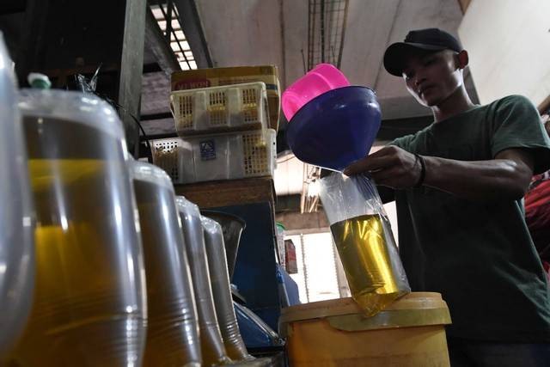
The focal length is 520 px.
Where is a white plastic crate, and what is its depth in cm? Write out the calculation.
Location: (217, 155)
Edges: (153, 160), (276, 152)
Span in the image = √((276 − 153)² + (160 − 152)²) = 123 px
Actual span ≈ 42.1 cm
Distance = focal length × actual span ÷ span in the image = 520 × 42.1 ÷ 123 = 178.0 cm
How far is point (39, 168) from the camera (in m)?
0.68
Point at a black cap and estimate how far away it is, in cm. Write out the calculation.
Location: (418, 45)
Edges: (384, 60), (451, 35)
Span in the image = √((451 − 384)² + (60 − 35)²) = 72 px
Actual span ≈ 20.3 cm
Distance = focal length × actual span ÷ span in the image = 520 × 20.3 ÷ 72 = 146.6 cm
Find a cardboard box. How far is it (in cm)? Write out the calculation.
Location: (235, 79)
Edges: (173, 73), (280, 91)
Span in the image = √((280 − 173)² + (91 − 73)²) = 109 px
Actual span ≈ 40.1 cm
Distance = focal length × actual span ÷ span in the image = 520 × 40.1 ÷ 109 = 191.3 cm
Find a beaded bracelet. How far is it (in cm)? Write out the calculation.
Location: (421, 170)
Edges: (419, 186), (421, 155)
Span in the image = √((421 − 419)² + (186 − 155)²) = 31 px
Actual span ≈ 7.0 cm
Distance = focal length × actual span ÷ span in the image = 520 × 7.0 ÷ 31 = 117.4 cm
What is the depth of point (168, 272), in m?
0.76
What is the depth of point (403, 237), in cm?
146.1
